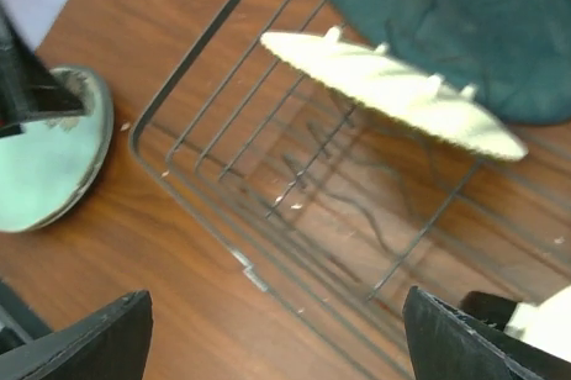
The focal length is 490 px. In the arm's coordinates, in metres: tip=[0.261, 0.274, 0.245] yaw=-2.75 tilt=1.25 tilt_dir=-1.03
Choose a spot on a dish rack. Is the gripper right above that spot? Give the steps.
Dish rack: pixel (340, 209)
Where the gripper would land: (412, 362)
Error right in the image ≈ -0.044 m
Error up in the image ≈ 0.123 m
Image right, in the arm's axes = (cos(yaw), sin(yaw)) = (cos(-2.75), sin(-2.75)) = (-0.924, -0.382)
Image up, in the arm's axes = (-sin(yaw), cos(yaw)) = (0.382, -0.924)
Move = error right · image right + error up · image up = -0.044 · (-0.924, -0.382) + 0.123 · (0.382, -0.924) = (0.088, -0.097) m
Target = tip + move = (0.261, 0.274) + (0.088, -0.097) = (0.349, 0.177) m
Length of the move = √(0.088² + (-0.097)²) = 0.131 m
Lined up (within 0.02 m)? 0.131 ≥ 0.02, so no
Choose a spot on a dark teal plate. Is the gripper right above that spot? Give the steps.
Dark teal plate: pixel (484, 11)
Where the gripper would land: (412, 362)
Error right in the image ≈ 0.077 m
Error up in the image ≈ 0.158 m
Image right, in the arm's axes = (cos(yaw), sin(yaw)) = (cos(-2.75), sin(-2.75)) = (-0.924, -0.382)
Image up, in the arm's axes = (-sin(yaw), cos(yaw)) = (0.382, -0.924)
Move = error right · image right + error up · image up = 0.077 · (-0.924, -0.382) + 0.158 · (0.382, -0.924) = (-0.011, -0.175) m
Target = tip + move = (0.261, 0.274) + (-0.011, -0.175) = (0.250, 0.099) m
Length of the move = √((-0.011)² + (-0.175)²) = 0.175 m
Lined up (within 0.02 m)? 0.175 ≥ 0.02, so no
